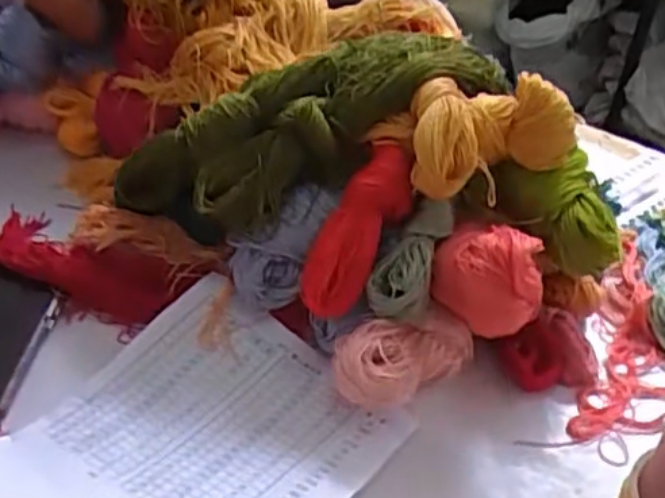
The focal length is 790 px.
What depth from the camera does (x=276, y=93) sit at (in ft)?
1.971

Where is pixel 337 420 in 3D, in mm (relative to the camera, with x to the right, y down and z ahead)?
(3, 121, 559)

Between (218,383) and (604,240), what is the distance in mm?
299

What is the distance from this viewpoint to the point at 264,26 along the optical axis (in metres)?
0.767

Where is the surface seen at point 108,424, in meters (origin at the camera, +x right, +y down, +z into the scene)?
(-0.154, 0.121, 0.545)

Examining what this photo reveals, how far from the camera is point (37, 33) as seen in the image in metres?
0.791

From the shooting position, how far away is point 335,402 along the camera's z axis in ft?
1.875

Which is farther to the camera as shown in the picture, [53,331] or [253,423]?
[53,331]

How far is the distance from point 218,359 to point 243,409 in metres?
0.050

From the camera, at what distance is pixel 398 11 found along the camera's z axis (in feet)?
2.728

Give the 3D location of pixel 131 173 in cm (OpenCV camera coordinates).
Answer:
(-16.3, -6.2, 64.1)

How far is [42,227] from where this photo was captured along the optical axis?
0.711 metres

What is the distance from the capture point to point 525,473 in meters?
0.530

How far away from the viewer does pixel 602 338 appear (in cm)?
64.5

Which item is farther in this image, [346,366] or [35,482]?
[346,366]

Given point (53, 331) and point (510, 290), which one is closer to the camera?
point (510, 290)

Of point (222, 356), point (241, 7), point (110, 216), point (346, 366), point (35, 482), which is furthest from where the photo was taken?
point (241, 7)

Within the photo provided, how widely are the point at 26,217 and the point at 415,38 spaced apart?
1.287 feet

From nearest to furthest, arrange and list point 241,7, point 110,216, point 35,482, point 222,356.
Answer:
point 35,482 < point 222,356 < point 110,216 < point 241,7

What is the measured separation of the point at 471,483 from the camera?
0.517m

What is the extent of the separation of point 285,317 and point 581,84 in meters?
1.809

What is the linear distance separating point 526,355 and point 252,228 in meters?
0.228

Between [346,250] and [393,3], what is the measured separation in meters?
0.369
